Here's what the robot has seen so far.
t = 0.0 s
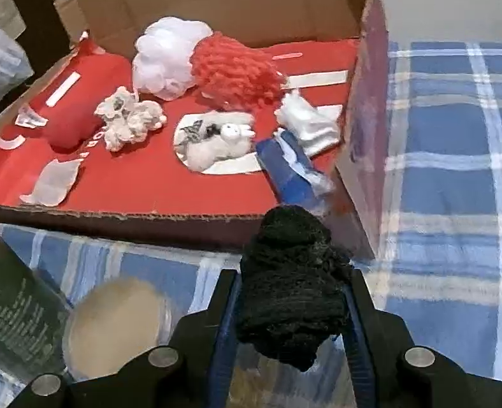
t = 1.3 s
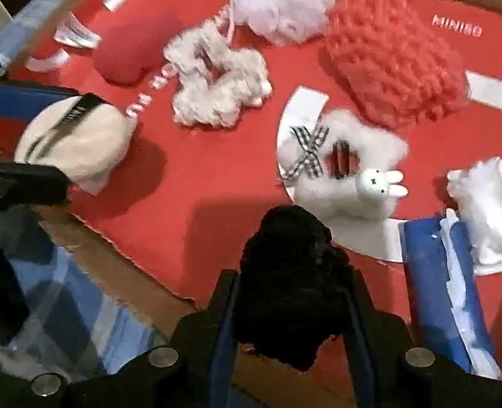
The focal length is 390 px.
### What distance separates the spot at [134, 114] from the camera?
0.254m

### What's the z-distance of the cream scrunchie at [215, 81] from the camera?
0.211m

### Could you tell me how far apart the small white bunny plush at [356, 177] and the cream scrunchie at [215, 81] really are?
0.097m

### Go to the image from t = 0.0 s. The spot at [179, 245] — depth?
0.220m

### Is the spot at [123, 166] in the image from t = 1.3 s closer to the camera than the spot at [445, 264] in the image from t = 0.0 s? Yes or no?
No

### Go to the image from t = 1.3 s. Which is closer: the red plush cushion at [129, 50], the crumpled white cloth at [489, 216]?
The crumpled white cloth

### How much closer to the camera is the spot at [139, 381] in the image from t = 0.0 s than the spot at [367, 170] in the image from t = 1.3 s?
0.092m

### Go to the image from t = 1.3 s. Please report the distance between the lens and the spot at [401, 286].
0.155m

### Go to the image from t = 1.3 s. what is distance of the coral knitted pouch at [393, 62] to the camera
0.161m

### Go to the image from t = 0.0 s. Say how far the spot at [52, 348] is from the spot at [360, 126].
0.187m

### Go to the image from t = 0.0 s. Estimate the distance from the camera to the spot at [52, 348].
0.175m

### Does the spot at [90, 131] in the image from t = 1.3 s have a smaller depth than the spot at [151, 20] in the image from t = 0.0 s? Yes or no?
Yes

